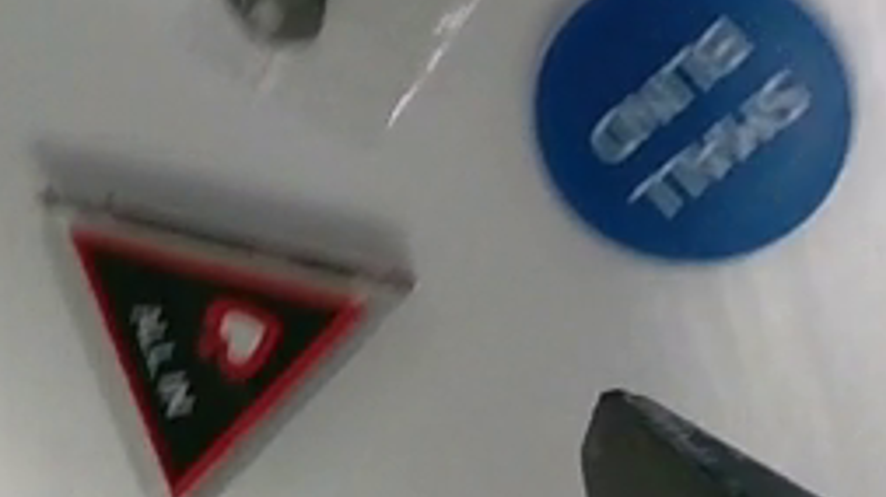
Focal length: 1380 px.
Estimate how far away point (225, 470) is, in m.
0.255
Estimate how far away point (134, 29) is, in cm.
24.0
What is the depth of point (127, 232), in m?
0.247
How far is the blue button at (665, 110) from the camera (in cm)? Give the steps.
Actual size: about 4.7 cm
Endpoints: (537, 110), (849, 110)
Size in the image = 849 - 537 = 312 px
Depth = focal length * actual size / size in the image = 1380 * 4.7 / 312 = 20.8 cm
